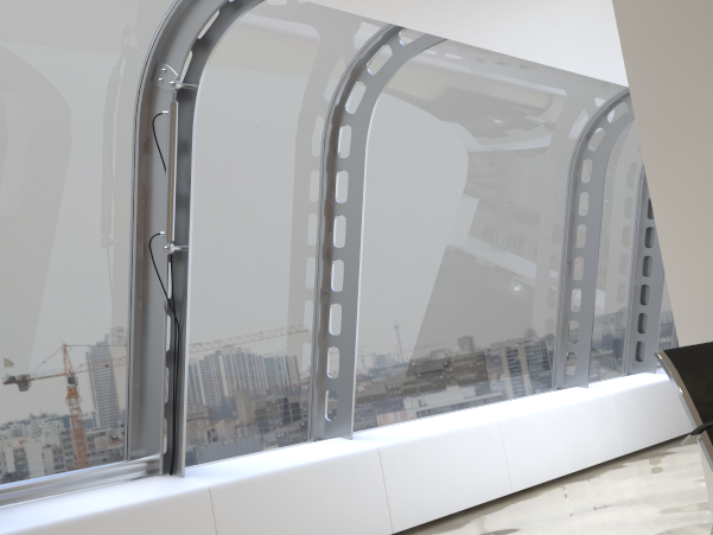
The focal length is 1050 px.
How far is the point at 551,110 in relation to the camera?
907 centimetres

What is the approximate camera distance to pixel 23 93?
5234 millimetres

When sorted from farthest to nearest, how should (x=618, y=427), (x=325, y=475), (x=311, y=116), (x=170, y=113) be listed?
(x=618, y=427) > (x=311, y=116) > (x=325, y=475) > (x=170, y=113)

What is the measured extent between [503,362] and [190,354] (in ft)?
12.1

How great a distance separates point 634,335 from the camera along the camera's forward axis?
11.1 meters

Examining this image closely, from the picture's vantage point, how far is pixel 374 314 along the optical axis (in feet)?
25.1

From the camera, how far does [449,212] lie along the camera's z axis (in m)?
8.31

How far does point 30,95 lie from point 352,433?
311cm

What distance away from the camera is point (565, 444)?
882cm

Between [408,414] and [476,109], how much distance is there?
2.41 meters

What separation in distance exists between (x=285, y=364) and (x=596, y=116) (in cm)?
427

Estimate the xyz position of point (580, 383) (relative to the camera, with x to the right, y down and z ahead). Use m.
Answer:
(2.08, 1.08, 9.81)

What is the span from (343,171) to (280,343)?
1.28 metres

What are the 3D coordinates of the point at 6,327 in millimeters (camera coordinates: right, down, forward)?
(-1772, 305, 5247)

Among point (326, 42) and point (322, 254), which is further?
point (322, 254)

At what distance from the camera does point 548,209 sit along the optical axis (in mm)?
9553

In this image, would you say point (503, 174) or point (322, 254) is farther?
point (503, 174)

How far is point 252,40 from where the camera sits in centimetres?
618

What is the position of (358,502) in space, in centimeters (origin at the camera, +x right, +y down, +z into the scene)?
(2, 150, 664)

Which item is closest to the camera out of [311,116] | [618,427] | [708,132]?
[708,132]

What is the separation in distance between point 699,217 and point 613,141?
4489 mm

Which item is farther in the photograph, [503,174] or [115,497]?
[503,174]

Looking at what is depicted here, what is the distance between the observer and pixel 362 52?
6.87 meters
